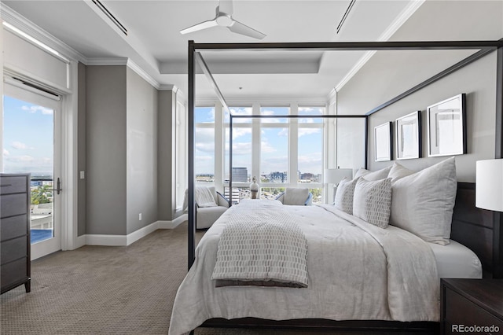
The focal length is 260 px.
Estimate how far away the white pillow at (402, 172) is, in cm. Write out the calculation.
Edge pixels: (393, 162), (414, 172)
Physical size ≈ 21.1 cm
Size in pixels = sqrt((414 - 393)^2 + (172 - 162)^2) = 23 px
Distance from the camera = focal length * physical size / size in pixels = 260 * 21.1 / 23 = 238.5 cm
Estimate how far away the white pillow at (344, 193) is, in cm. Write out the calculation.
Edge pixels: (357, 177), (350, 214)
Physical size ≈ 40.6 cm
Size in pixels = sqrt((357 - 350)^2 + (214 - 177)^2) = 38 px
Distance from the camera = focal length * physical size / size in pixels = 260 * 40.6 / 38 = 277.8 cm
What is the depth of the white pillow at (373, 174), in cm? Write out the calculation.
Edge pixels: (354, 175), (389, 172)
Physical size ≈ 36.8 cm
Size in pixels = sqrt((389 - 354)^2 + (175 - 172)^2) = 35 px
Distance from the camera = focal length * physical size / size in pixels = 260 * 36.8 / 35 = 273.4 cm
